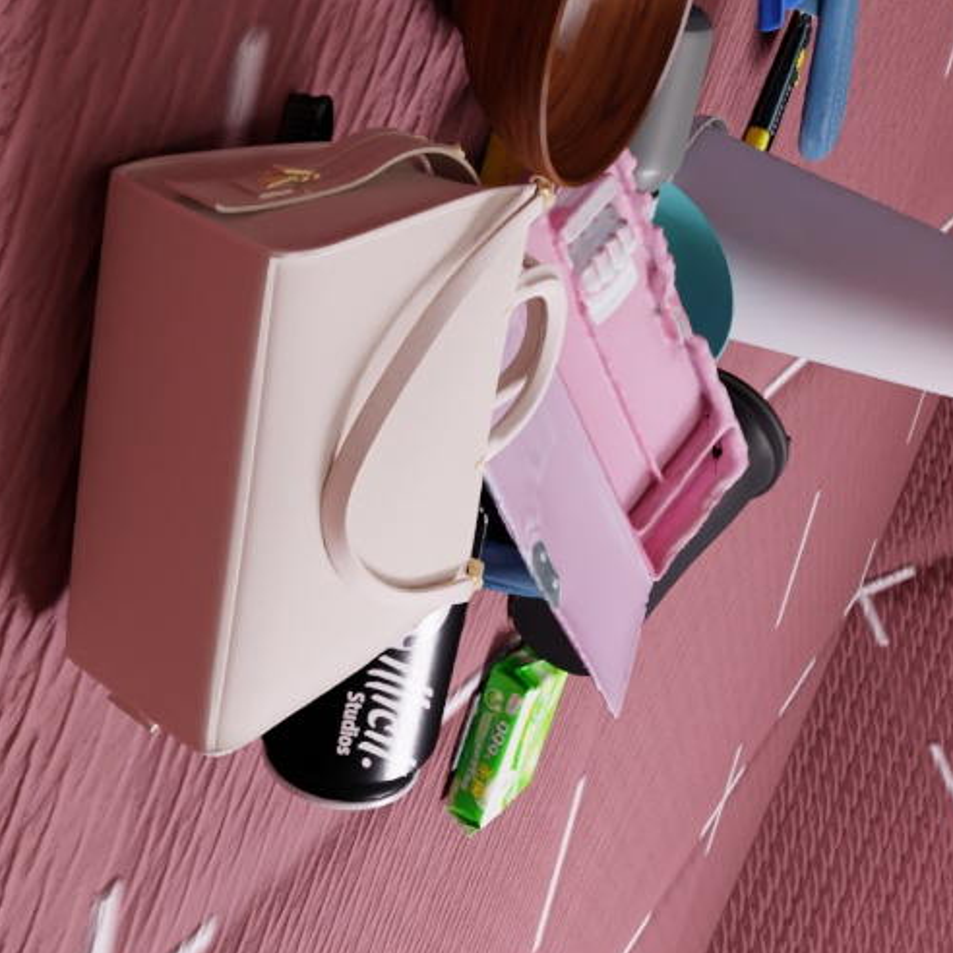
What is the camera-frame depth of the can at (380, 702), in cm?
75.5
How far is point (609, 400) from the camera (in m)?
0.795
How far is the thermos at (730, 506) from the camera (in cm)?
114.0
